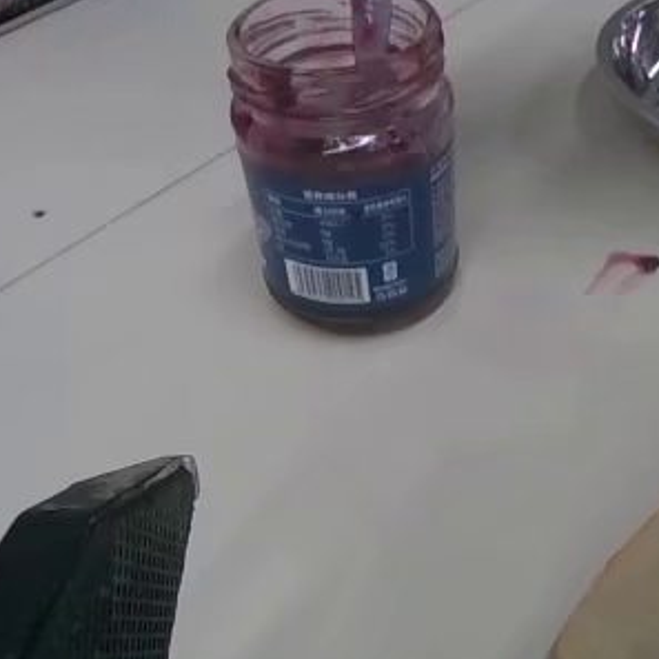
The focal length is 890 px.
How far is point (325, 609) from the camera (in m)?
0.197
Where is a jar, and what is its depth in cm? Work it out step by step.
Position in the image: (345, 136)
Edge pixels: (243, 159), (452, 151)
Size in the image = √((452 − 243)² + (159 − 151)²) = 209 px
True size ≈ 5.3 cm
Distance from the camera = focal length × true size / size in the image = 890 × 5.3 / 209 = 22.6 cm
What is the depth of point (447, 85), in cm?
22.4
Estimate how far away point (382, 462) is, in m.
0.225
